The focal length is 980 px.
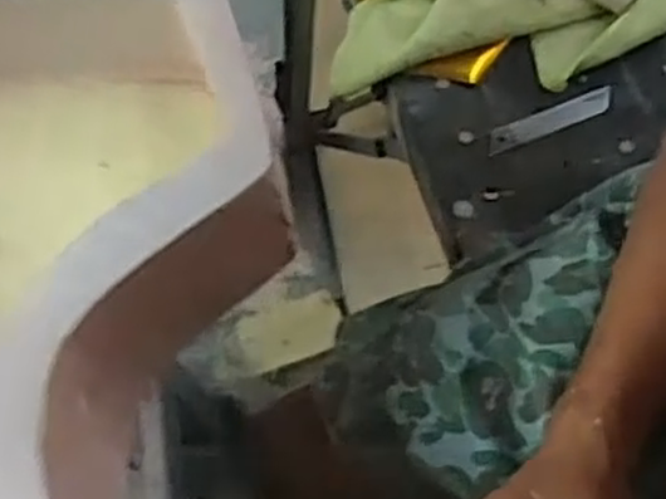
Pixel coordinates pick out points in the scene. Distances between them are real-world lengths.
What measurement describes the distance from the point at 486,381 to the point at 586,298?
0.238 ft

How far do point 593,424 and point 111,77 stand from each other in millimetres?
376

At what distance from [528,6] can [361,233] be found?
714 millimetres

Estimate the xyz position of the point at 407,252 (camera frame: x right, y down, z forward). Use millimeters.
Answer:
(109, 4, 1423)

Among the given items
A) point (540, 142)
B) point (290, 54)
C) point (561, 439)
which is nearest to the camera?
point (561, 439)

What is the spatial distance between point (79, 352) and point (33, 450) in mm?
52

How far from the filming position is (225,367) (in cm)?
135.4

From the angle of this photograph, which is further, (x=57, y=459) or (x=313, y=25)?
(x=313, y=25)

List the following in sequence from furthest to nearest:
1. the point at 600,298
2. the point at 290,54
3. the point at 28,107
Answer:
the point at 290,54, the point at 28,107, the point at 600,298

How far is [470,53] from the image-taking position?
0.747m

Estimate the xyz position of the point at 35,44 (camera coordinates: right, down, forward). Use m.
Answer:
(-0.186, -0.129, 0.628)

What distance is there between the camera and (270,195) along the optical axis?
0.543 m

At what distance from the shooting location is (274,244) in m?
0.589

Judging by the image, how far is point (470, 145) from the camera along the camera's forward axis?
724mm

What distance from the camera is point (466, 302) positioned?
22.87 inches

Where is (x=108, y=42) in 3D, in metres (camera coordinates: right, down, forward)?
(-0.140, -0.130, 0.623)

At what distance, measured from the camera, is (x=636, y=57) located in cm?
73.1

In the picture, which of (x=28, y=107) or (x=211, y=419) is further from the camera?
(x=211, y=419)

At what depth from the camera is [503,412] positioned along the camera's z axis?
0.540 metres

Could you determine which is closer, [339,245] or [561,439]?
[561,439]

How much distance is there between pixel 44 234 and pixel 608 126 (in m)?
0.406

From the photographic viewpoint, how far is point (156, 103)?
63.2 centimetres
